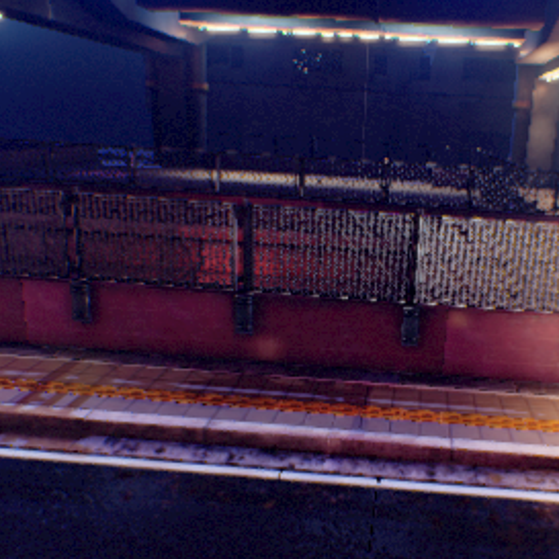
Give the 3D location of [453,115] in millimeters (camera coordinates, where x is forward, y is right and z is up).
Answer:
(48873, 13289, 12125)

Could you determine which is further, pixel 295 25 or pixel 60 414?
pixel 295 25

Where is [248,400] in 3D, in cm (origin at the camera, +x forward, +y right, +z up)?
(813, -33, -152)

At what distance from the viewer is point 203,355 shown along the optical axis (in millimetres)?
9567

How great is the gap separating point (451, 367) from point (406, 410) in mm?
1378

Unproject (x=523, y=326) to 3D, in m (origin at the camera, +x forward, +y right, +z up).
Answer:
(8.51, 3.34, -0.66)

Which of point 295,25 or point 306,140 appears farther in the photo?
point 306,140

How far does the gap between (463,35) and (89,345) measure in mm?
29465

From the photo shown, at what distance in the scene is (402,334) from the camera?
8.81 meters

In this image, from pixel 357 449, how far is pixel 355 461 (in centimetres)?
16

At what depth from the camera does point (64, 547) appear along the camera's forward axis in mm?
5695

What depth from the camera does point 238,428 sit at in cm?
739

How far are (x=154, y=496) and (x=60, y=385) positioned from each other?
2737mm

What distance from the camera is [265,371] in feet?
29.8

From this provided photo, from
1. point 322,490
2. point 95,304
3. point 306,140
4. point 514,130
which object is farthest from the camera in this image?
point 306,140

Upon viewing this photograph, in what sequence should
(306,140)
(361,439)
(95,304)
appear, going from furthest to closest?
(306,140)
(95,304)
(361,439)

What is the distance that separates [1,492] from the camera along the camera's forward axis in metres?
6.59

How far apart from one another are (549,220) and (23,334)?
1432 centimetres

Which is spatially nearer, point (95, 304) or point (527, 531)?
point (527, 531)

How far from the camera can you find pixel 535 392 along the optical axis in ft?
27.4

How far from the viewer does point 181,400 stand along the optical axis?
815cm

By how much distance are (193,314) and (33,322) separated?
2348 millimetres

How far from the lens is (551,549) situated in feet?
17.7
